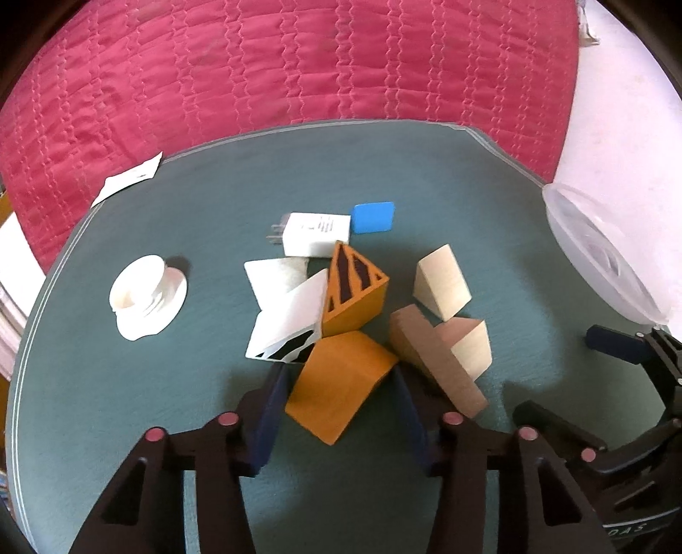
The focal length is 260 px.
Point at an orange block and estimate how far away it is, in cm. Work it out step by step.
Location: (344, 368)
Edge pixels: (308, 359), (363, 402)
Span in the image = √((363 − 308)² + (402 − 359)²) = 70 px
Actual span ≈ 2.9 cm
Distance from the camera = focal length × actual span / span in the image = 260 × 2.9 / 70 = 10.8 cm
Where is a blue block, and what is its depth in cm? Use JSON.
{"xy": [368, 218], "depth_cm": 18.4}
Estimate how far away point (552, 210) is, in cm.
18.3
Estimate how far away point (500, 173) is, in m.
0.301
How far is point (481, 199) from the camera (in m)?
0.243
